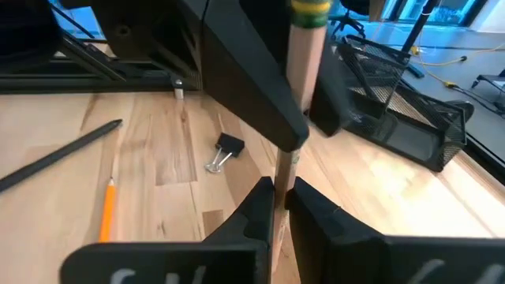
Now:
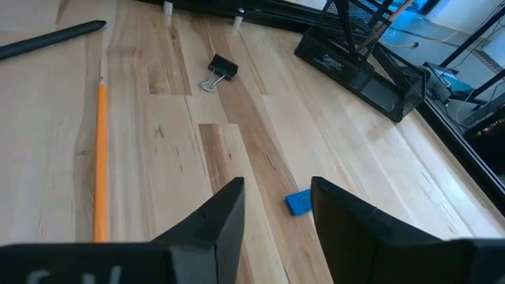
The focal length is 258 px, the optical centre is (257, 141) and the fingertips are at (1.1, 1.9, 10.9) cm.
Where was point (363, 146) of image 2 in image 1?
[396, 210]
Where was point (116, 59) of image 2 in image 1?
[127, 155]
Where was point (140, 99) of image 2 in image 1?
[145, 194]
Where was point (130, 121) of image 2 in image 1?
[134, 219]
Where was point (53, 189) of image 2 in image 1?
out of view
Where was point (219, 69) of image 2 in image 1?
[226, 147]
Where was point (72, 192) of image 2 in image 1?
out of view
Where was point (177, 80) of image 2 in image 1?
[184, 165]
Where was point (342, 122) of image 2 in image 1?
[367, 184]
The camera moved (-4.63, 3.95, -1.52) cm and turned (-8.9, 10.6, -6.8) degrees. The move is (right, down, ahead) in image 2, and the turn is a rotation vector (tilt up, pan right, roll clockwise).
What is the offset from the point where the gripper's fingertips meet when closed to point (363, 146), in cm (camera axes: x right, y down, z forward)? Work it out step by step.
Same point in image 1: (396, 210)
Lens distortion: small
Without the rotation = (396, 210) rotated by (8.9, -10.6, 6.8) degrees = (331, 177)
Shift in x = 331 − 363 = -32 px
Pixels from centre = 331 − 257 = 74 px
Depth = (focal length × move right − pixels from centre × move ahead) / shift = (258 × (-4.63) − 74 × (-1.52)) / (-32) = (-1194.54 − (-112.48)) / (-32) = -1082.06 / (-32) = 33.8 cm
Right of the camera = (x − centre x) × depth / focal length = (363 − 257) × 33.8 / 258 = 13.9 cm
Down from the camera = (y − centre y) × depth / focal length = (146 − 141) × 33.8 / 258 = 0.7 cm
Offset = (right, down, depth) − fingertips = (13.9, 0.7, 33.8) − (1.1, 1.9, 10.9) = (12.8, -1.2, 22.9) cm
Between the fingers? no
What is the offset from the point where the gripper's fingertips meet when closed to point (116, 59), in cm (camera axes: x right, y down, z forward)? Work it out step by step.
Same point in image 1: (127, 155)
Lens distortion: small
Without the rotation = (127, 155) rotated by (8.9, -10.6, 6.8) degrees = (60, 93)
Shift in x = 60 − 116 = -56 px
Pixels from centre = 60 − 257 = -197 px
Depth = (focal length × move right − pixels from centre × move ahead) / shift = (258 × (-4.63) − (-197) × (-1.52)) / (-56) = (-1194.54 − 299.44) / (-56) = -1493.98 / (-56) = 26.7 cm
Right of the camera ≈ -14.9 cm
Down from the camera ≈ -8.6 cm
Offset = (right, down, depth) − fingertips = (-14.9, -8.6, 26.7) − (1.1, 1.9, 10.9) = (-16.0, -10.5, 15.8) cm
Between the fingers? no
